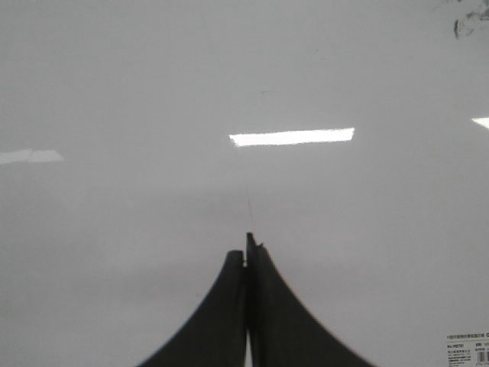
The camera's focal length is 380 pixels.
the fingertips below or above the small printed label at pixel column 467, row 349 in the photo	above
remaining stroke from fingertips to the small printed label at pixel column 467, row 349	14.7 cm
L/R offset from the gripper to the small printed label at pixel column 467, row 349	right 18.4 cm
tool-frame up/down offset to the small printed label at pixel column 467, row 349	down 17.6 cm
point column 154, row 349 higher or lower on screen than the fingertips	lower
